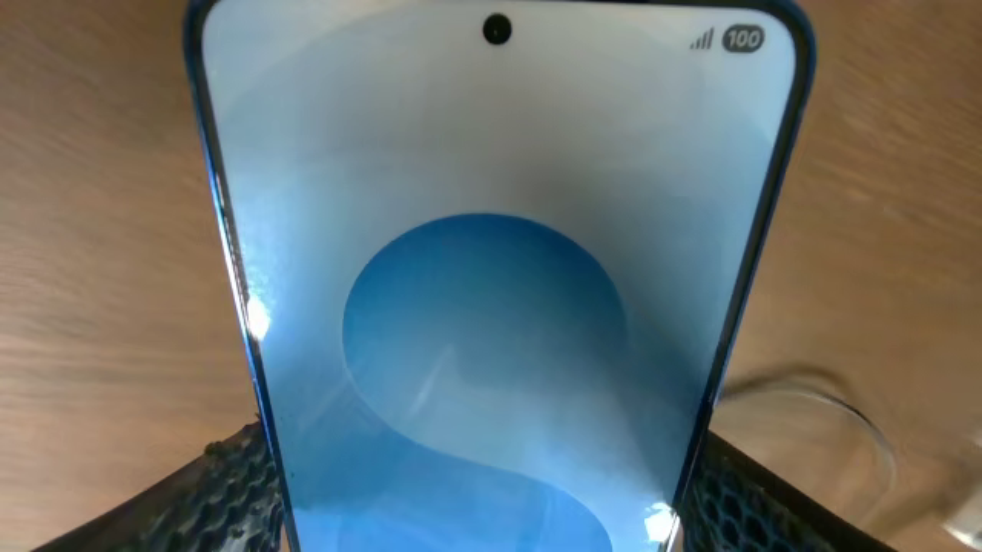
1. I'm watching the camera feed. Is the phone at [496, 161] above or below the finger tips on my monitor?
above
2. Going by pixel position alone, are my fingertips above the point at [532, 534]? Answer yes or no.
yes
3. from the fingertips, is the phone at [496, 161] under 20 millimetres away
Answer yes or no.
no
